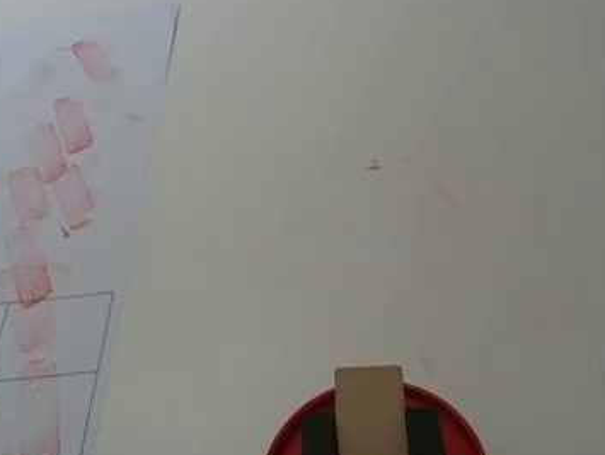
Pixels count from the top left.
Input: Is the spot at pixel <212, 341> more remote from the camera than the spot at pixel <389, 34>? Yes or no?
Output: No
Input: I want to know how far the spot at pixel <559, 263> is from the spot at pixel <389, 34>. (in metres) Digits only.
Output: 0.153
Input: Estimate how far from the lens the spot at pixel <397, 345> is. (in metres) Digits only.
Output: 0.222
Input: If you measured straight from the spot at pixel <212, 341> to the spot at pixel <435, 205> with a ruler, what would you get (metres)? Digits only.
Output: 0.100
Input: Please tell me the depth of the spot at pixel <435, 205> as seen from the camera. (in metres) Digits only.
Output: 0.261
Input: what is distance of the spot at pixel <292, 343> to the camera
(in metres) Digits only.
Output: 0.229
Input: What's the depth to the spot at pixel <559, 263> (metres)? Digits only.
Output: 0.234
